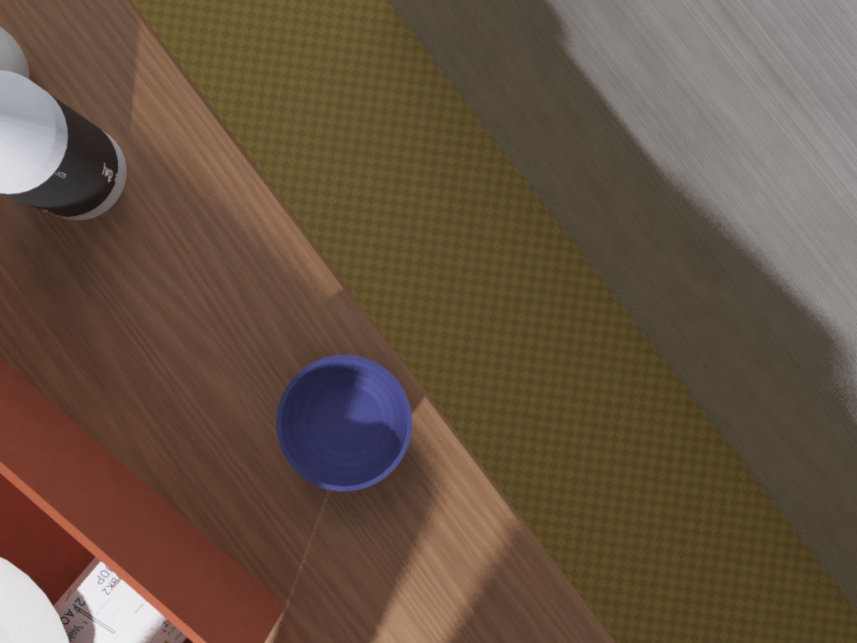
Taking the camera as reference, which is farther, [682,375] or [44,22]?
[682,375]

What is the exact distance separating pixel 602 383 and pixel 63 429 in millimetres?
881

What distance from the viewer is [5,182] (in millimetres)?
447

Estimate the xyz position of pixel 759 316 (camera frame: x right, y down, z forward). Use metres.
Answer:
(0.318, -0.004, 0.814)

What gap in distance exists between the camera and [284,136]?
1277 mm

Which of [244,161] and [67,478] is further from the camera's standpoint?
[244,161]

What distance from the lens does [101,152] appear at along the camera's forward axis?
0.514 metres

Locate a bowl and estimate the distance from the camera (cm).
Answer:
[344, 423], 54.4 cm

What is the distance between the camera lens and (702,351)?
1.057 m

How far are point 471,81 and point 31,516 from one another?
2.745 feet

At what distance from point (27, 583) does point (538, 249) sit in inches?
36.08

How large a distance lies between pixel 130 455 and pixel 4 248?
0.521ft

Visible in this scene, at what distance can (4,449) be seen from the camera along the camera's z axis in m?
0.443

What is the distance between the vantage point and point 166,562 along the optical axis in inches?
18.48

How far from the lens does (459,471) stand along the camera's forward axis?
54.7 centimetres

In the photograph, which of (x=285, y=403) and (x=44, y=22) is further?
(x=44, y=22)

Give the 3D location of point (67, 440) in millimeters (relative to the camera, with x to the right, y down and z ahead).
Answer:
(-219, 72, 513)

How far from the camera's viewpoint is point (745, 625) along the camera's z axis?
1245 millimetres
